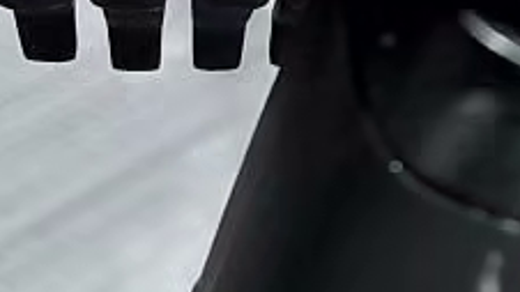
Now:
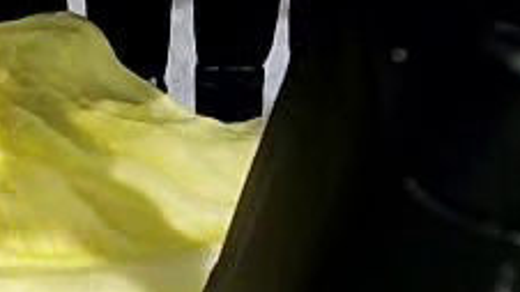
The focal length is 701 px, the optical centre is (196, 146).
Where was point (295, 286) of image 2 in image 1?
on the gripper
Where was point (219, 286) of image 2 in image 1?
on the gripper
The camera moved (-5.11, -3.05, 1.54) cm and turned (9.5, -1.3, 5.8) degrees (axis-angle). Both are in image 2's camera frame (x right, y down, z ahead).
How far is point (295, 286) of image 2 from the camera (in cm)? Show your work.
Same point in image 1: it moves with the camera, so can't triangulate
Depth by eye ≈ 5.9 cm
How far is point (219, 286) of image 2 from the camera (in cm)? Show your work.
Same point in image 1: it moves with the camera, so can't triangulate
Depth by eye ≈ 7.8 cm
